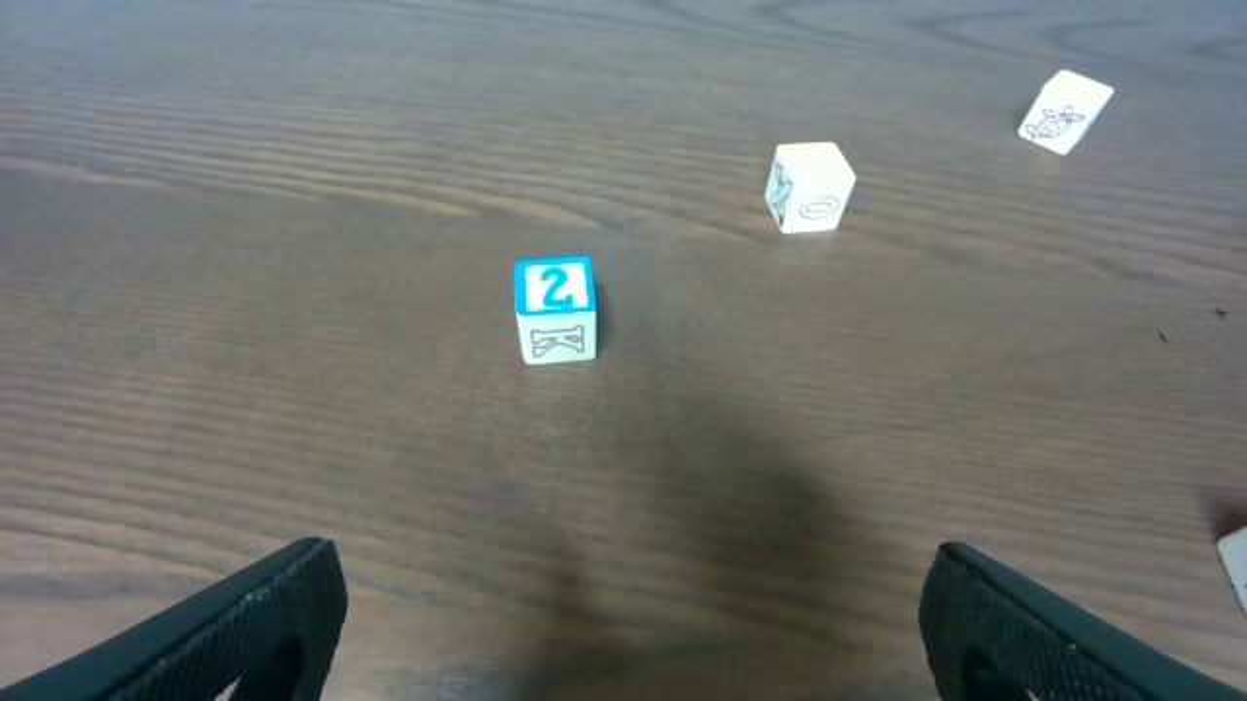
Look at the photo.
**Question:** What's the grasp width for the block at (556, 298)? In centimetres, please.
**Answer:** 2.9 centimetres

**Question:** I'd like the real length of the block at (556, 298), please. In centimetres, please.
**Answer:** 4.0 centimetres

